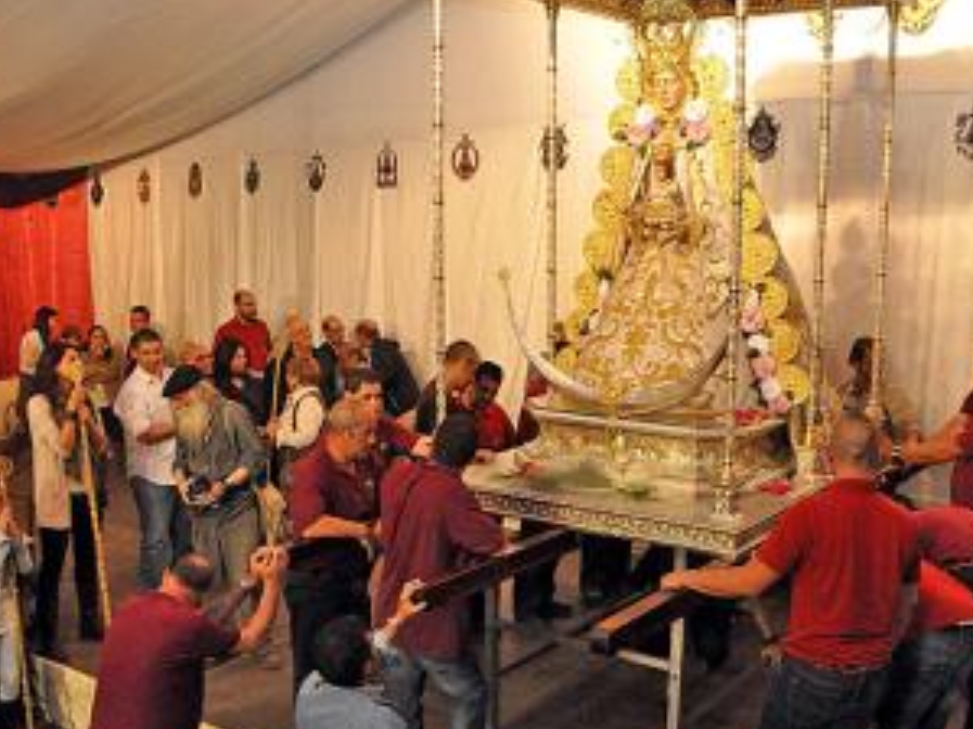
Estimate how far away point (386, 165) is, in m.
9.61
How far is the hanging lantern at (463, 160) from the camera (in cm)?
903.5
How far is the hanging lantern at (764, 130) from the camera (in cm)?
739.1
